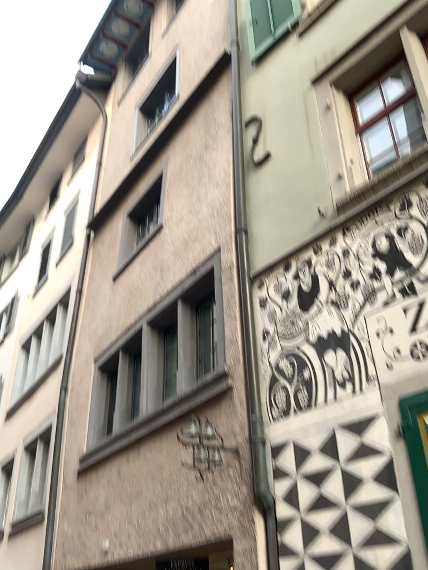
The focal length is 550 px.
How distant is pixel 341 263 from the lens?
168 inches

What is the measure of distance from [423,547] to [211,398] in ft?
6.46

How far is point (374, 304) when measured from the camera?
3908mm

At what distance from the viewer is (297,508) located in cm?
383

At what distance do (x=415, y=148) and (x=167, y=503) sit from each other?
3.69 m

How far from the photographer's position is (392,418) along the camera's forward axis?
3.51m

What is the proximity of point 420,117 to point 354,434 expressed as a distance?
2.56 meters

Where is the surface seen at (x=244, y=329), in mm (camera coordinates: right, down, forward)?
(269, 399, 4865)

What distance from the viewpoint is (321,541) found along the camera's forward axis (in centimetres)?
361

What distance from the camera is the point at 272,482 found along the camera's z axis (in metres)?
4.09

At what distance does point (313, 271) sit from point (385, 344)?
0.97 m

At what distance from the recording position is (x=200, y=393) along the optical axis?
178 inches

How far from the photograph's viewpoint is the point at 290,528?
151 inches

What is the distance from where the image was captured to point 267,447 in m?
4.24

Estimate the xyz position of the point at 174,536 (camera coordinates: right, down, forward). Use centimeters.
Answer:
(-35, 224, 484)

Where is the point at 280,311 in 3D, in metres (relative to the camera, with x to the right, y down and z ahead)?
(0.56, 0.23, 4.62)

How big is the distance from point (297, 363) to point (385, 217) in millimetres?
1293
